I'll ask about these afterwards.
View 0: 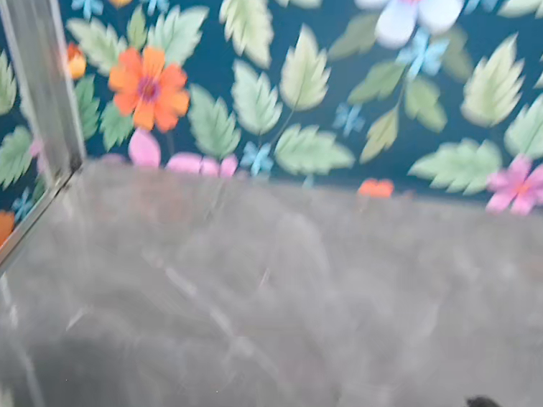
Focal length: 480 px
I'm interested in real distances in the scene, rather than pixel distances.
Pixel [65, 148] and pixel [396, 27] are 37.5 cm apart.
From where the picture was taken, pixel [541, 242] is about 44.4 cm away.
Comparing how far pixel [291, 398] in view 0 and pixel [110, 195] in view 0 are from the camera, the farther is pixel [110, 195] in view 0.
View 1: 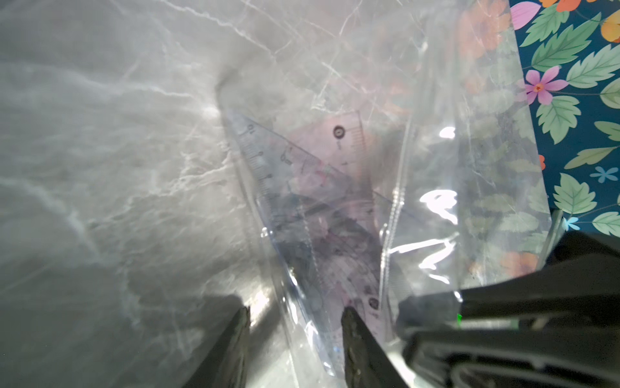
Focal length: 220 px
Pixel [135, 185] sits 7.8 cm from the camera.
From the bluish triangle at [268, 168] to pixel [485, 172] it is 27.0 cm.
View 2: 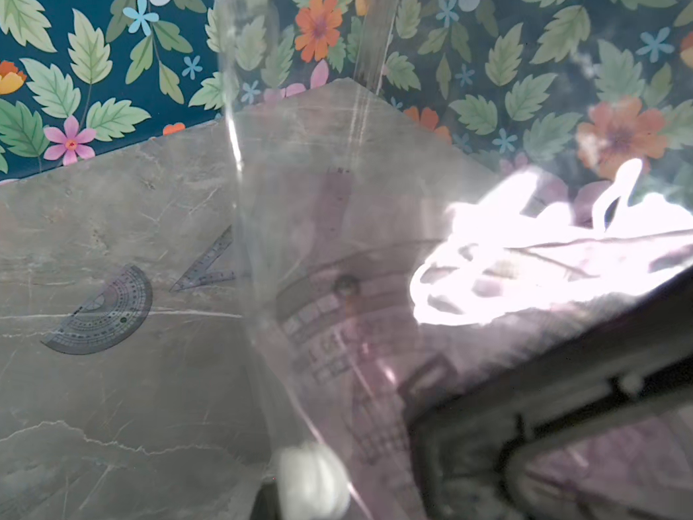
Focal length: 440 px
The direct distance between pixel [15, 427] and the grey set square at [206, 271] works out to 18.7 cm.
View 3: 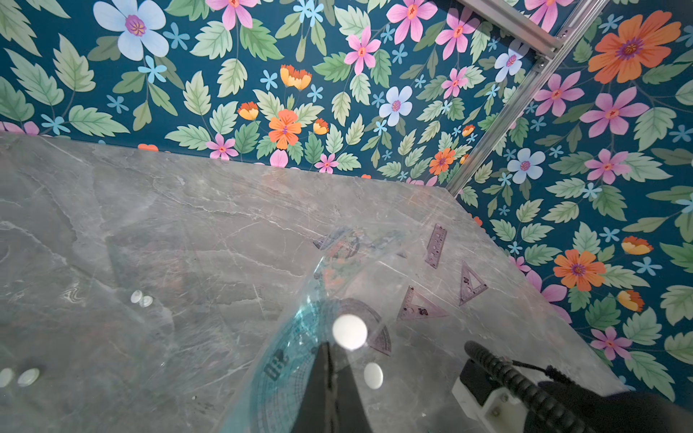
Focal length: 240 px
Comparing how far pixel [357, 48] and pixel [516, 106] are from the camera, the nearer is pixel [357, 48].
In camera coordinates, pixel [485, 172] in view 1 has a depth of 24.8 cm.
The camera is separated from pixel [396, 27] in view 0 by 42.9 cm.
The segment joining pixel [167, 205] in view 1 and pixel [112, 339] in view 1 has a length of 4.4 cm.
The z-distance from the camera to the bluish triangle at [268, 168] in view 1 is 10.4 cm.
